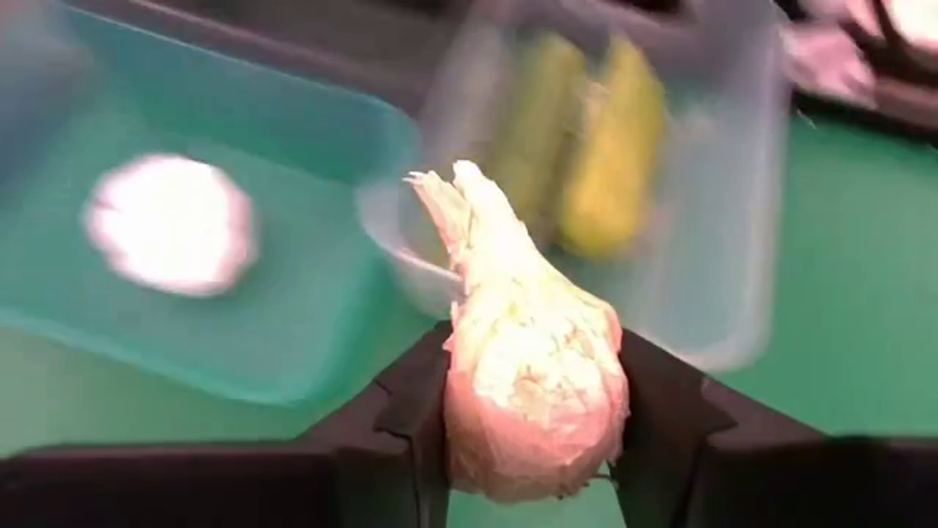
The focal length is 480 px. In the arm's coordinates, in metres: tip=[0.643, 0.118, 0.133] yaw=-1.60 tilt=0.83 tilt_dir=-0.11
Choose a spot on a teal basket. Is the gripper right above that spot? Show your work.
Teal basket: at (295, 250)
Going straight down, the gripper lands at: (513, 345)
Offset right in the image ≈ -0.087 m
Offset up in the image ≈ 0.081 m
Image right, in the arm's axes = (cos(yaw), sin(yaw)) = (cos(-1.60), sin(-1.60)) = (-0.029, -1.000)
Image up, in the arm's axes = (-sin(yaw), cos(yaw)) = (1.000, -0.029)
Move = offset right × image right + offset up × image up = -0.087 × (-0.029, -1.000) + 0.081 × (1.000, -0.029) = (0.084, 0.085) m
New position = tip + move = (0.643, 0.118) + (0.084, 0.085) = (0.727, 0.203) m
Distance to move = √(0.084² + 0.085²) = 0.120 m
Lined up (within 0.02 m)? 0.120 ≥ 0.02, so no
